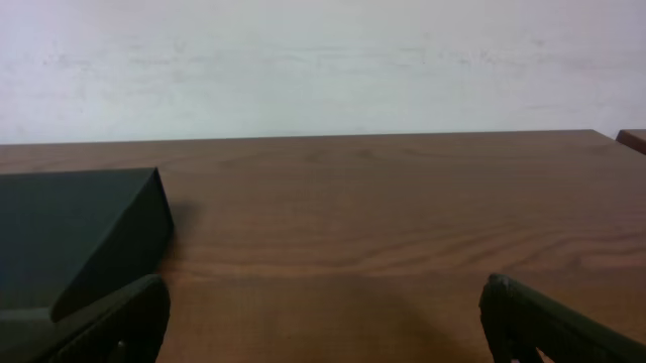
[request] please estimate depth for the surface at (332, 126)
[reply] 61.6 centimetres.
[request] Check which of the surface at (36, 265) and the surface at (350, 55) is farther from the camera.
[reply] The surface at (350, 55).
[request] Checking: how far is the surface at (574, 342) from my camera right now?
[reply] 6.2 centimetres.
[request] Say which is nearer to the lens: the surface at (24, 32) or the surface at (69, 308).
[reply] The surface at (69, 308).
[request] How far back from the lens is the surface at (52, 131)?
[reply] 60.9 centimetres.
